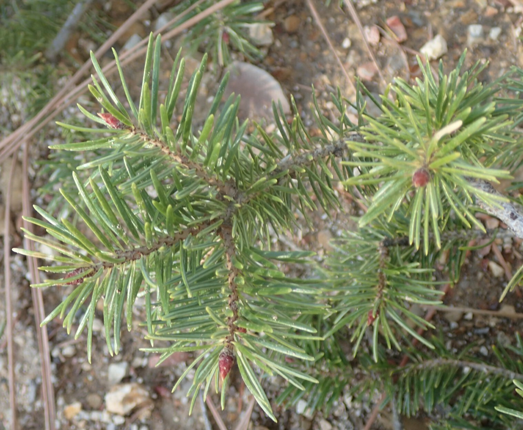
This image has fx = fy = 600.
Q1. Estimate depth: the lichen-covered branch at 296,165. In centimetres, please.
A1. 18.5 centimetres.

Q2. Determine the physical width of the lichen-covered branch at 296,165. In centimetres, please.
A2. 0.5 centimetres.

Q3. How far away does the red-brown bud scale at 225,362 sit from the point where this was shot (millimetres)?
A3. 154 millimetres.

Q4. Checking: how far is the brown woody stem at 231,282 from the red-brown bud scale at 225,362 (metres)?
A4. 0.021 metres.

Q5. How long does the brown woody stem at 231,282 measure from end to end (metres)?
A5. 0.033 metres.

